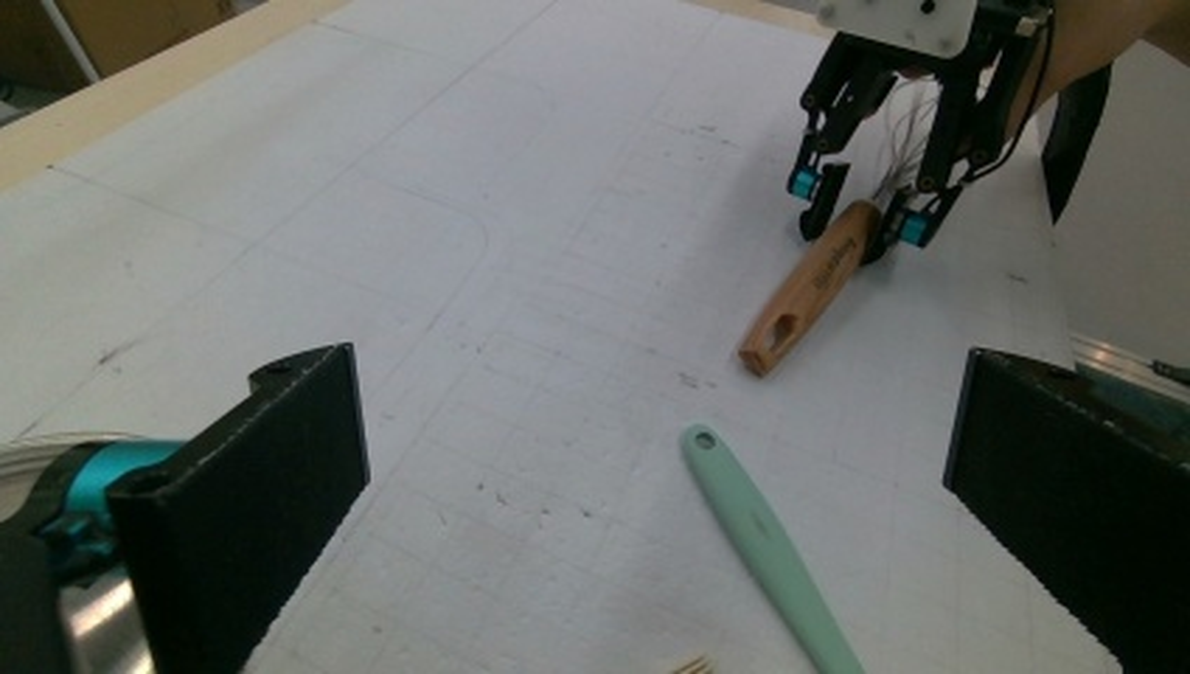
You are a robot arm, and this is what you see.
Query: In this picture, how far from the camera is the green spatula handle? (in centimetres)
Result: 20.9 cm
